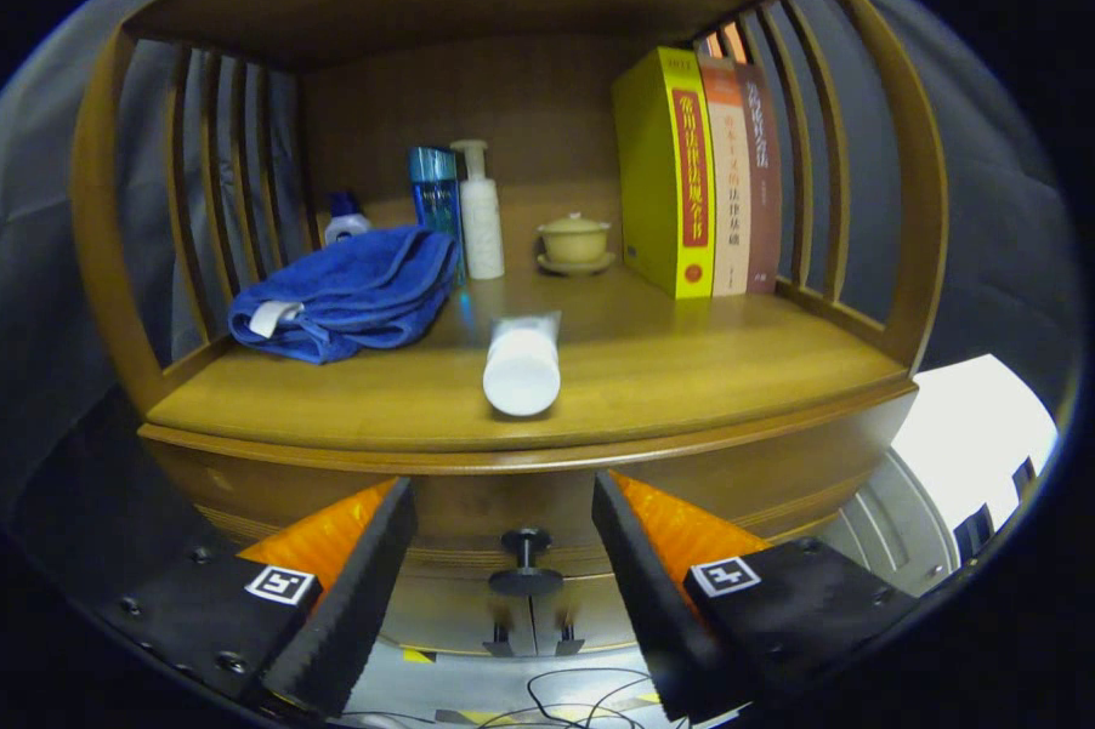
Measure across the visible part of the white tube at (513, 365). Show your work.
True span ≈ 3.4 cm
Opposite edges: (484, 366), (558, 364)
Span in pixels = √((558 − 484)² + (366 − 364)²) = 74 px
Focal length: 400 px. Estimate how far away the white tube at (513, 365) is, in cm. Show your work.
Distance = focal length × true span / span in pixels = 400 × 3.4 / 74 = 18.4 cm
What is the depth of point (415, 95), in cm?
44.2
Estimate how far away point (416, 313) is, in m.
0.299
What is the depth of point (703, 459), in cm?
16.9
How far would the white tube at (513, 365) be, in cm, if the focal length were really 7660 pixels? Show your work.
Distance = focal length × true span / span in pixels = 7660 × 3.4 / 74 = 351.9 cm
